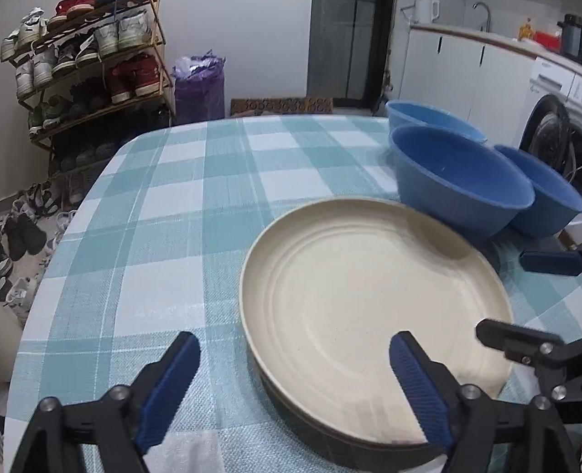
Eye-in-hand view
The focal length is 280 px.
Q1. Estimate the distance from the camera to the big bowl located at x=456, y=179. In cm, please.
A1. 31.2

Q2. Distance of the teal checked table located at x=151, y=238 from the lens? In cm, please.
A2. 26.0

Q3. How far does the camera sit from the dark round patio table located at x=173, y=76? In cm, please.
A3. Can't see any dark round patio table.

Q4. How far away from the viewer does pixel x=310, y=319 sit? In cm, please.
A4. 18.6

Q5. Locate a shoe rack and estimate the distance from the camera (cm).
A5. x=101, y=111, 83.2 cm

Q6. Give a pixel on a purple bag, and its distance along the optical axis in cm.
A6. x=199, y=88, 84.4 cm

